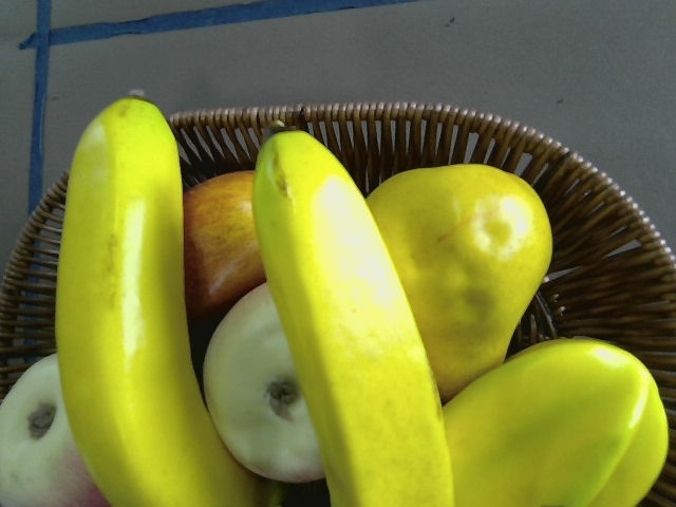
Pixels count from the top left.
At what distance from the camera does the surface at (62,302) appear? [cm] 15.8cm.
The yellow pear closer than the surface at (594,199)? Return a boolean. True
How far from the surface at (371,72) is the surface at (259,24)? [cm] 6.9cm.
